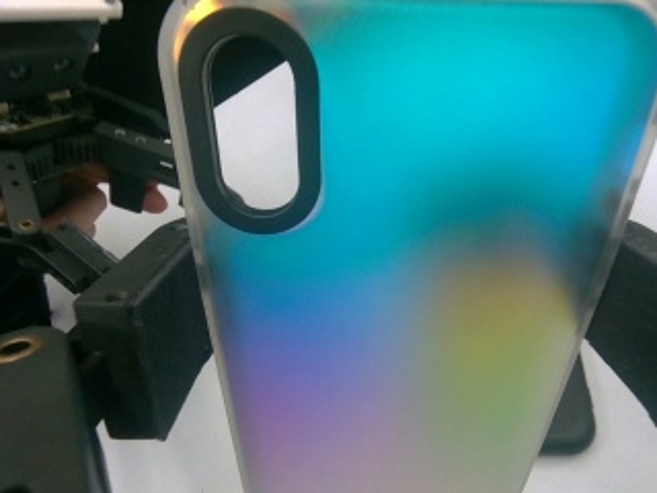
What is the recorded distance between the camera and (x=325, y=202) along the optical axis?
67 millimetres

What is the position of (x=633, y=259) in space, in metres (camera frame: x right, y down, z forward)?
(0.055, 0.002, 0.076)

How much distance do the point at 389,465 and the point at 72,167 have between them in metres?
0.216

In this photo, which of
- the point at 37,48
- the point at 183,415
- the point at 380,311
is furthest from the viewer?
the point at 183,415

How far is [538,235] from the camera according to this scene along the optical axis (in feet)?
0.225

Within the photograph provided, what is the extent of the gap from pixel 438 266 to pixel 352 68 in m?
0.033

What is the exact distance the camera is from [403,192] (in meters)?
0.065

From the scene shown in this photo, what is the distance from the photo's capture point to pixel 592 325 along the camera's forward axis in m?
0.089

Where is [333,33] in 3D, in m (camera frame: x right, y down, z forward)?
(0.001, -0.026, 0.056)

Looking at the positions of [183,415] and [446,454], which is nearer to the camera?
[446,454]

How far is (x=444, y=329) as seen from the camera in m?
0.077

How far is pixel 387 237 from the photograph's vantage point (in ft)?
0.226

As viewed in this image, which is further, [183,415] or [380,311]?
[183,415]

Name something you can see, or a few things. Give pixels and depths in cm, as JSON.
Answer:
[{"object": "translucent iridescent phone case", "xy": [421, 255], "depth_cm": 7.0}, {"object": "black case", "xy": [571, 422], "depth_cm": 17.8}]

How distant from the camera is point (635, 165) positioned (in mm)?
63

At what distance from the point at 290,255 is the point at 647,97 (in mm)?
56

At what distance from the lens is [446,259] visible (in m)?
0.071

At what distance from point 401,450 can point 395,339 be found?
0.099 feet
